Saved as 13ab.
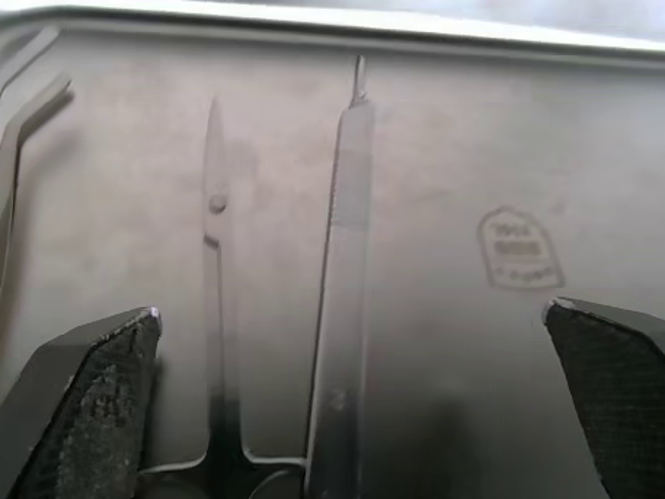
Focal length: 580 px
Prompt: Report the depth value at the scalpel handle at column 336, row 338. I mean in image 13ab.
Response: The scalpel handle at column 336, row 338 has a depth from the camera of 0.114 m.

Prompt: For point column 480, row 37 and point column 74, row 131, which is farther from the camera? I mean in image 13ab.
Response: Looking at point column 480, row 37 and point column 74, row 131, the one further back is point column 480, row 37.

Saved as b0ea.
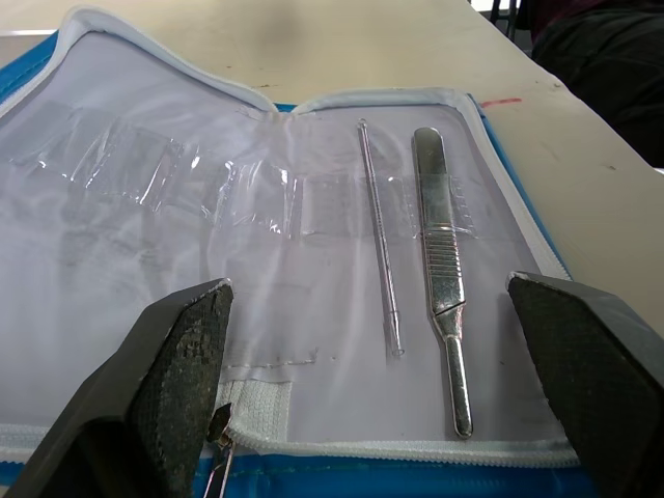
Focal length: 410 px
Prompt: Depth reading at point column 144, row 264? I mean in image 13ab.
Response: Point column 144, row 264 lies at roughly 0.114 m from the camera.

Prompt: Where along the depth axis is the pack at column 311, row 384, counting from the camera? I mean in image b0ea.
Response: Measured from the camera, the pack at column 311, row 384 is 0.085 m away.

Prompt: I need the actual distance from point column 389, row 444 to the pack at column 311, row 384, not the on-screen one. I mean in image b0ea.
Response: The distance separating point column 389, row 444 and the pack at column 311, row 384 is roughly 0.020 m.

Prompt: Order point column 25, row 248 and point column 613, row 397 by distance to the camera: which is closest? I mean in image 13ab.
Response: Point column 25, row 248 and point column 613, row 397 differ in depth, and the closer of them is point column 613, row 397.

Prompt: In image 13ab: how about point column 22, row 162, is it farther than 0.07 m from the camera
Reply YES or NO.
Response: YES

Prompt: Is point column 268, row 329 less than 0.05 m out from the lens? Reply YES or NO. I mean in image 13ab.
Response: NO

